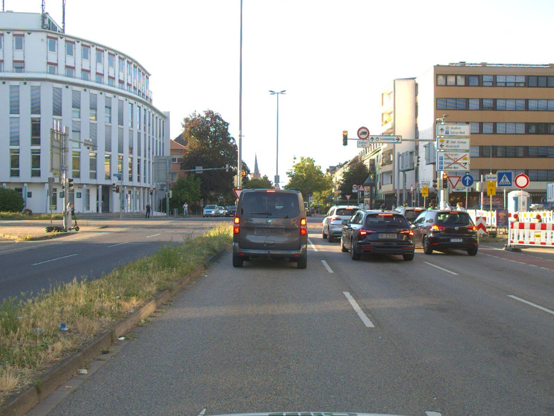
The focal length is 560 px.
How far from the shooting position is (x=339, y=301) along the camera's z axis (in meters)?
9.08

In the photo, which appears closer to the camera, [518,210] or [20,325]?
[20,325]

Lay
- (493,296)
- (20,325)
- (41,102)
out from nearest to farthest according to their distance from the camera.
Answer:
(20,325) → (493,296) → (41,102)

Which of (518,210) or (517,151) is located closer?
(518,210)

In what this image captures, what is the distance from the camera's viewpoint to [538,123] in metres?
70.4

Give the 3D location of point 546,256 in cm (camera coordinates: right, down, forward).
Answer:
(926, 157, 1911)

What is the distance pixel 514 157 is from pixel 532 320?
6798 cm

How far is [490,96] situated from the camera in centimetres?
6989

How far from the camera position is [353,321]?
24.8 ft

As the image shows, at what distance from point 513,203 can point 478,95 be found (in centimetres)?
3493

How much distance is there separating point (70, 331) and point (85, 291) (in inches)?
56.7

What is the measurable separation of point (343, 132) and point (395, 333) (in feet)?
86.4

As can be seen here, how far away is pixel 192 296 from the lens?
9.48 m

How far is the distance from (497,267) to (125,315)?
11.1 metres

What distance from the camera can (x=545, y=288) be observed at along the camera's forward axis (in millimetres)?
10928

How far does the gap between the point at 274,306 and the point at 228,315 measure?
99 cm

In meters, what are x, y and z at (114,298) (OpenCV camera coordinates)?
(-2.27, 1.21, 7.85)

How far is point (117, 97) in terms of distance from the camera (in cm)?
7556

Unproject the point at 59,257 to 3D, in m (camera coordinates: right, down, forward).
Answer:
(-6.60, 1.43, 17.03)

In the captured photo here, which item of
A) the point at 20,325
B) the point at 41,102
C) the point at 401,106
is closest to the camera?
the point at 20,325

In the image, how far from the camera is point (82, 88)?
7057cm

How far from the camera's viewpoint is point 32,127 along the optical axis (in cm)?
6764

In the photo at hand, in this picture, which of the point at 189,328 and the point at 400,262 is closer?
the point at 189,328
